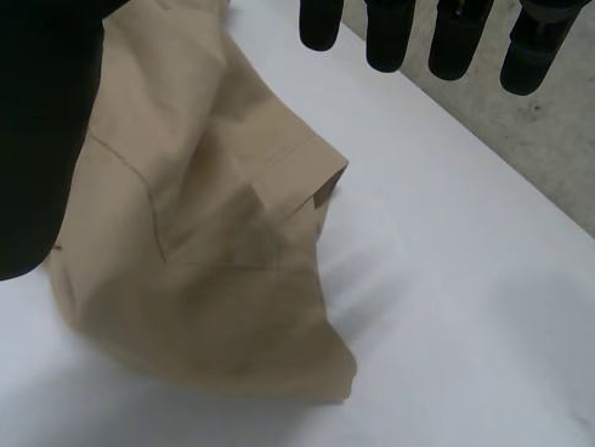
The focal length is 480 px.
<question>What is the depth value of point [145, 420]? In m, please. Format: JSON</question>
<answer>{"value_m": 0.183}</answer>
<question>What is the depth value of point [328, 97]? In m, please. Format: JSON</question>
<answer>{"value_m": 0.494}</answer>
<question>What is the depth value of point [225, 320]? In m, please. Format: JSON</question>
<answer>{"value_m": 0.231}</answer>
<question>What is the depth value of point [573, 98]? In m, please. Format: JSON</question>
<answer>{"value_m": 0.607}</answer>
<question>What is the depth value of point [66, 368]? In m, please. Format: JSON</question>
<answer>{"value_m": 0.184}</answer>
